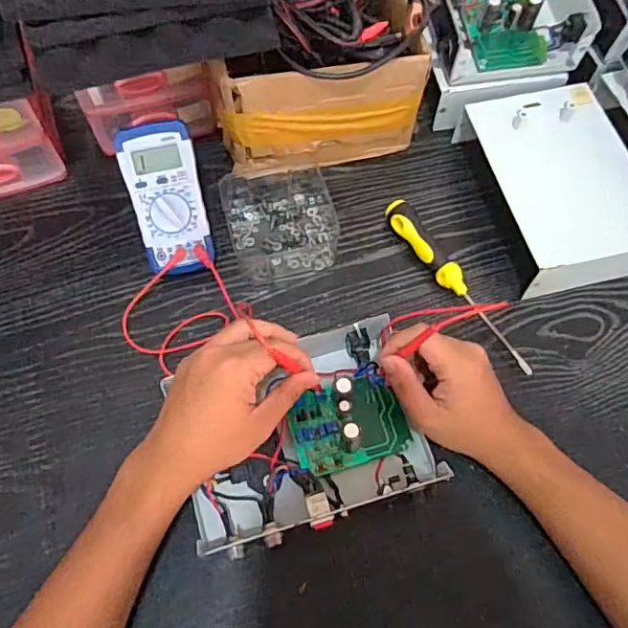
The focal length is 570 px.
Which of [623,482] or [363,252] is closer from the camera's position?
[623,482]

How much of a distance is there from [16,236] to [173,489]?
1.169 feet

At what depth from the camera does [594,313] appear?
22.23 inches

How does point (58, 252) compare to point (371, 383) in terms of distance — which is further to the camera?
point (58, 252)

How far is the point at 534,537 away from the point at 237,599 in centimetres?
24.7

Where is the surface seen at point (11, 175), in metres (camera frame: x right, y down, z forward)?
(-0.315, -0.144, 0.592)

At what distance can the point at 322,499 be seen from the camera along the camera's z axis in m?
0.45

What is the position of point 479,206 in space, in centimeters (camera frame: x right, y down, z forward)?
(17.7, -11.5, 60.6)

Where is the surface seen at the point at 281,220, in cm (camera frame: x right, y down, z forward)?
(-3.4, -9.9, 60.1)

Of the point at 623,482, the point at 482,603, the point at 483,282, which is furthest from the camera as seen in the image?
the point at 483,282

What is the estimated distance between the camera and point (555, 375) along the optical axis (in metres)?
0.54

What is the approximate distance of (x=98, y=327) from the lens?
0.56 meters

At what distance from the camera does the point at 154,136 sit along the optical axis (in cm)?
52.1

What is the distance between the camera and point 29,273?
22.64 inches

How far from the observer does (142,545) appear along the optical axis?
15.37 inches

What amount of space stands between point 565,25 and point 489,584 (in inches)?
21.81

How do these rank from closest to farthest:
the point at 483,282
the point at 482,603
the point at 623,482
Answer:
1. the point at 482,603
2. the point at 623,482
3. the point at 483,282

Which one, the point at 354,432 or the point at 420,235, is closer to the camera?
the point at 354,432

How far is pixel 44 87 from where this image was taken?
1.529 feet

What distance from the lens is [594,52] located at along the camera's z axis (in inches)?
24.61

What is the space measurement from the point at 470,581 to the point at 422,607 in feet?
0.14

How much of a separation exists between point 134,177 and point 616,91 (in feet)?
1.68

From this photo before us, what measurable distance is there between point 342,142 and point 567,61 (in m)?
0.26
